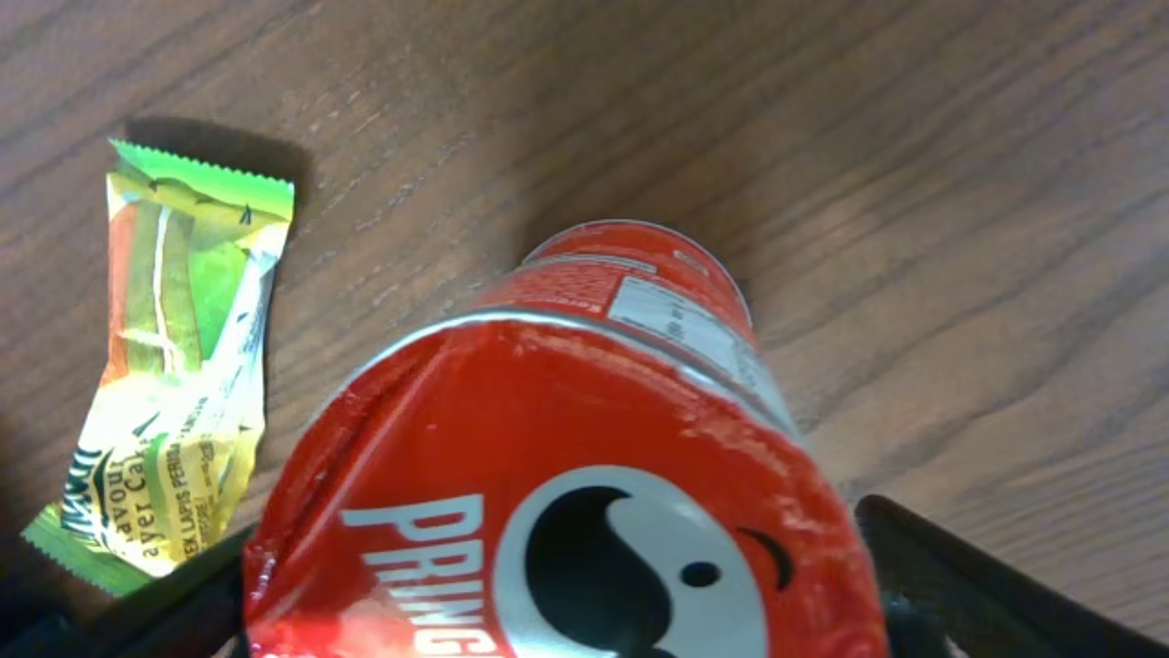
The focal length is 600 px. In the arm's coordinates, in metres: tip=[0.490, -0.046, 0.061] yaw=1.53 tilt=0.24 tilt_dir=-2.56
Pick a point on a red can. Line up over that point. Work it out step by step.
Red can: at (554, 496)
Where the gripper would land: (617, 396)
Error right in the image ≈ 0.002 m
Error up in the image ≈ 0.023 m (measured in the arm's xy plane; from this camera angle, the point appears below the landing spot)
Image right, in the arm's axes = (cos(yaw), sin(yaw)) = (cos(1.53), sin(1.53)) = (0.041, 0.999)
Image up, in the arm's axes = (-sin(yaw), cos(yaw)) = (-0.999, 0.041)
Move = error right · image right + error up · image up = 0.002 · (0.041, 0.999) + 0.023 · (-0.999, 0.041) = (-0.023, 0.003) m
Goal = tip + move = (0.490, -0.046) + (-0.023, 0.003) = (0.467, -0.043) m
Distance to move = √((-0.023)² + 0.003²) = 0.023 m
Lined up before moving (within 0.02 m)? 0.023 ≥ 0.02, so no
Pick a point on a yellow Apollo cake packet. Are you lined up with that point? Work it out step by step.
Yellow Apollo cake packet: at (201, 216)
Where the gripper would land: (617, 396)
Error right in the image ≈ -0.108 m
Error up in the image ≈ 0.048 m
Image right, in the arm's axes = (cos(yaw), sin(yaw)) = (cos(1.53), sin(1.53)) = (0.041, 0.999)
Image up, in the arm's axes = (-sin(yaw), cos(yaw)) = (-0.999, 0.041)
Move = error right · image right + error up · image up = -0.108 · (0.041, 0.999) + 0.048 · (-0.999, 0.041) = (-0.052, -0.106) m
Goal = tip + move = (0.490, -0.046) + (-0.052, -0.106) = (0.438, -0.152) m
Distance to move = √((-0.052)² + (-0.106)²) = 0.118 m
Lined up (within 0.02 m)? 0.118 ≥ 0.02, so no
